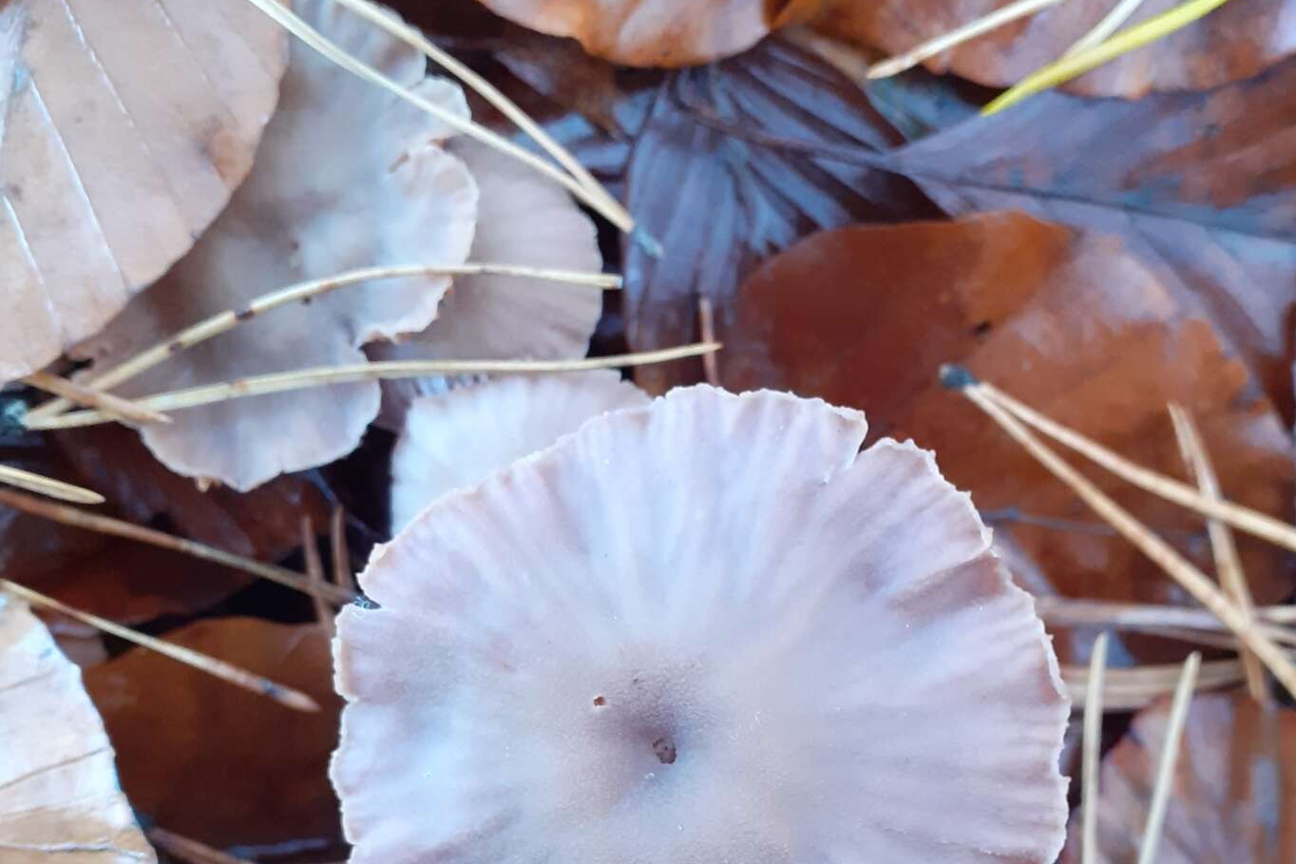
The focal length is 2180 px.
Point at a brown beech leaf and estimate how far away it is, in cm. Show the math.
Pixel: (1036, 355)
Endpoints: (763, 265), (1288, 499)
Span in the image = √((1288 − 763)² + (499 − 265)²) = 575 px
Real span ≈ 5.3 cm
Distance = focal length × real span / span in the image = 2180 × 5.3 / 575 = 20.1 cm
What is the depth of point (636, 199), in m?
0.202
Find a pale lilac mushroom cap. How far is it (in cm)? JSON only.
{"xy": [703, 777], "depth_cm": 16.4}
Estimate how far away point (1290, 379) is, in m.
0.206
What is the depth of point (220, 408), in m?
0.195
